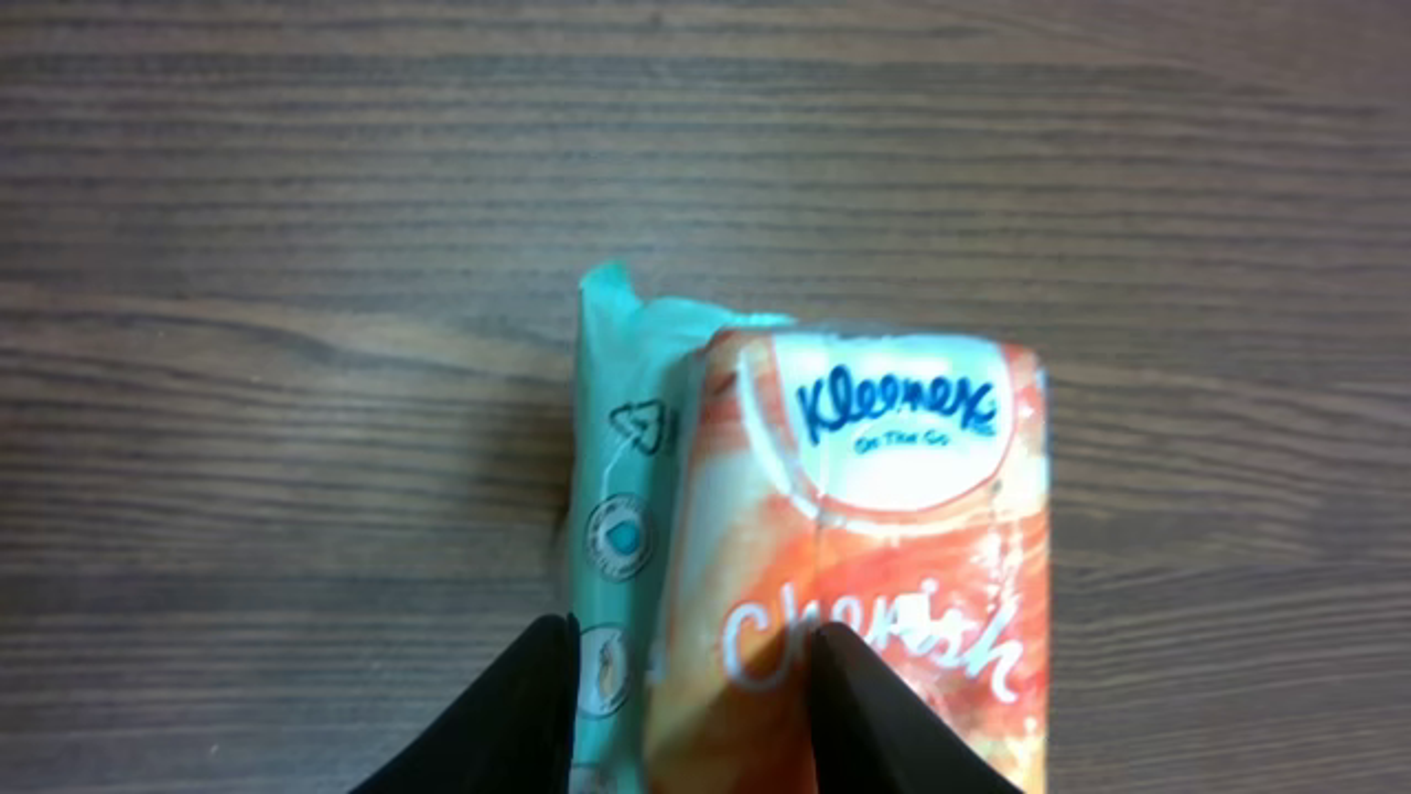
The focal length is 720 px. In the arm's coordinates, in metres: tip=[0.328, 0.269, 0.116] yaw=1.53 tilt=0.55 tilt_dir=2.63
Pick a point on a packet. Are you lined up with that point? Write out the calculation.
Packet: pixel (865, 497)
Where the gripper would land: (698, 656)
Gap right in the picture ≈ 0.020 m
Gap up in the picture ≈ 0.021 m
Picture right, in the arm's axes = (cos(yaw), sin(yaw)) = (cos(1.53), sin(1.53)) = (0.041, 0.999)
Picture up, in the arm's axes = (-sin(yaw), cos(yaw)) = (-0.999, 0.041)
Move = gap right × picture right + gap up × picture up = 0.020 × (0.041, 0.999) + 0.021 × (-0.999, 0.041) = (-0.020, 0.021) m
Target = tip + move = (0.328, 0.269) + (-0.020, 0.021) = (0.308, 0.290) m
Length of the move = √((-0.020)² + 0.021²) = 0.029 m
Lined up (within 0.02 m)? 0.029 ≥ 0.02, so no
